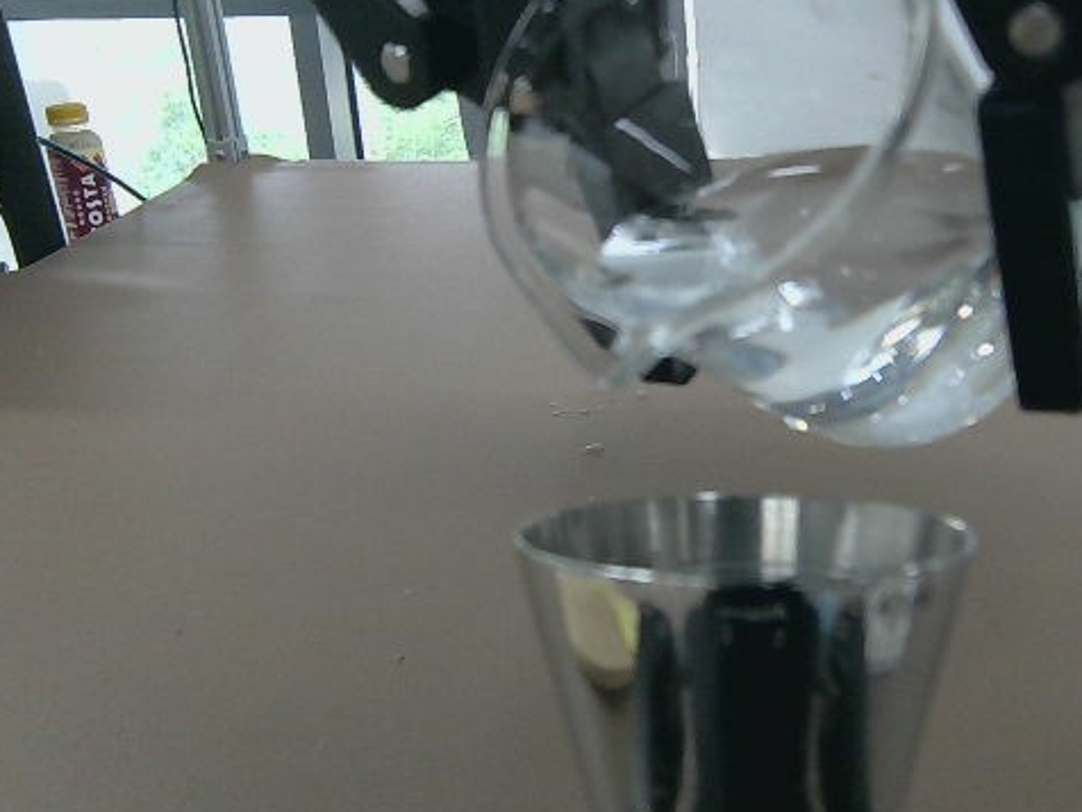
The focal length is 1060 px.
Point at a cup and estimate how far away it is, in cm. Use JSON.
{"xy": [744, 649], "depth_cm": 9.1}
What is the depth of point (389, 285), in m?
0.795
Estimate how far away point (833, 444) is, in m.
0.556
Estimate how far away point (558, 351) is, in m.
0.672
